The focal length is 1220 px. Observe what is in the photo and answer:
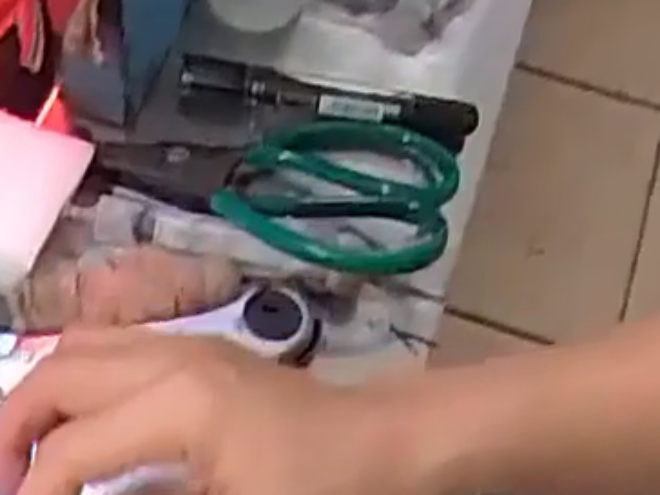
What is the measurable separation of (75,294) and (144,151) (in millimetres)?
78

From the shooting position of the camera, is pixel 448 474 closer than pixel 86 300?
Yes

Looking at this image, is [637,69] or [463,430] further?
[637,69]

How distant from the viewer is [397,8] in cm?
58.6

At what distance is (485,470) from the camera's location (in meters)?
0.400

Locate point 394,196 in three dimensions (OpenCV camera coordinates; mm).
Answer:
(27, -21, 522)

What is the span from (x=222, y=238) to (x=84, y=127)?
0.328 feet

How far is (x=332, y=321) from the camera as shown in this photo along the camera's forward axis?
522mm

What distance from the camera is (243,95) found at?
1.801ft

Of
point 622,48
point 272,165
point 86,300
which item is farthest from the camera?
point 622,48

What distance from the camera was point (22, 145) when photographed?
50.7 cm

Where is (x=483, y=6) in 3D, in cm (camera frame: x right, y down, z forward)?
(7.3, -11.6, 60.2)

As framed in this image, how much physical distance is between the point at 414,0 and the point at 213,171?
13.4 cm

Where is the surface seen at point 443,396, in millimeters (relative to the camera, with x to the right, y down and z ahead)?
(37, 48, 400)

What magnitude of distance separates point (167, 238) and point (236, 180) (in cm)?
4.9

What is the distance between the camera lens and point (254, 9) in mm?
572

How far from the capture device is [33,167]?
0.506 m

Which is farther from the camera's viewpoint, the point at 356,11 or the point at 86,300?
the point at 356,11

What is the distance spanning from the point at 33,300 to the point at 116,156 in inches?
3.12

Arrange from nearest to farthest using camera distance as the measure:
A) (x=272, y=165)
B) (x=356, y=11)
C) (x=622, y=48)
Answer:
(x=272, y=165) → (x=356, y=11) → (x=622, y=48)

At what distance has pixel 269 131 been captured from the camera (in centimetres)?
54.5

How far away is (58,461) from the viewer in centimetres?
37.0

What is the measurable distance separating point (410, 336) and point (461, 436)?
0.128 meters
